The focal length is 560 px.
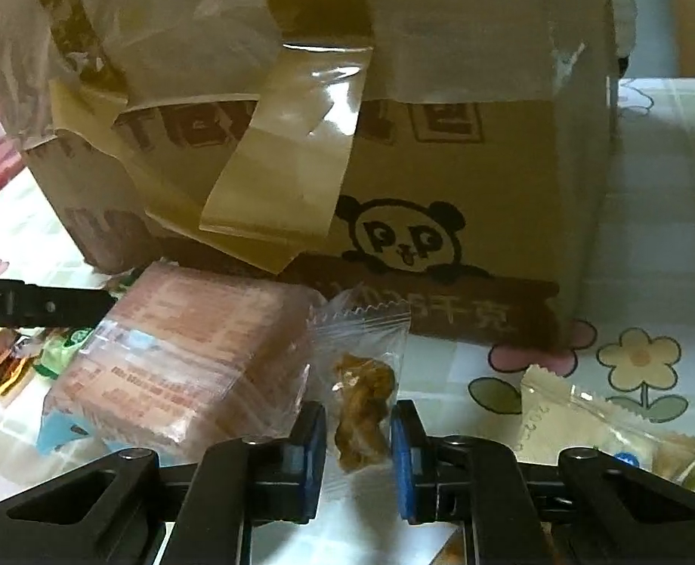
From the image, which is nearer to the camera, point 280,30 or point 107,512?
point 107,512

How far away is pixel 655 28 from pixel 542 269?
2.321ft

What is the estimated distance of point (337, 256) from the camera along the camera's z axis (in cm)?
21.5

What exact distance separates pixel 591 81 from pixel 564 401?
0.116 meters

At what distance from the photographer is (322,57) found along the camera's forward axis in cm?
14.9

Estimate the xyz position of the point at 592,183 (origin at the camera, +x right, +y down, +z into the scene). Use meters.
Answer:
(0.098, -0.040, 0.210)

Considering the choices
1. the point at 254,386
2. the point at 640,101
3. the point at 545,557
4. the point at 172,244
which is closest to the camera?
the point at 545,557

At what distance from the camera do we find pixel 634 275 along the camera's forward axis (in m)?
0.217

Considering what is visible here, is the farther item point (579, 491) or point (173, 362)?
point (173, 362)

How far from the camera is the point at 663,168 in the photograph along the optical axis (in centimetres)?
26.3

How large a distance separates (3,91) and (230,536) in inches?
10.76

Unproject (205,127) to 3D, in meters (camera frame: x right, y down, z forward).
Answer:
(-0.051, -0.056, 0.194)

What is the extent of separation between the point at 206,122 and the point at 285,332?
3.14 inches

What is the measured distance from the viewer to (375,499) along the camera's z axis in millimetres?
176

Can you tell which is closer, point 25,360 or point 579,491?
point 579,491

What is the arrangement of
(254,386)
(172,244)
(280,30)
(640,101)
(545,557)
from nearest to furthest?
1. (545,557)
2. (280,30)
3. (254,386)
4. (172,244)
5. (640,101)

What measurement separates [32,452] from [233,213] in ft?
0.614

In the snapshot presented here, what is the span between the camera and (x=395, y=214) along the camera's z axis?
7.33 inches

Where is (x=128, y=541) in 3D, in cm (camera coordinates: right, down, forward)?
(-3.0, 3.5, 6.8)

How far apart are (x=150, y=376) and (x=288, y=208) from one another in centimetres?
9.3

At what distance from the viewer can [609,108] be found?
0.242m

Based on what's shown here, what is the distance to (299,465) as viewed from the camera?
9.6 centimetres

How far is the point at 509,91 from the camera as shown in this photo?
0.137 metres
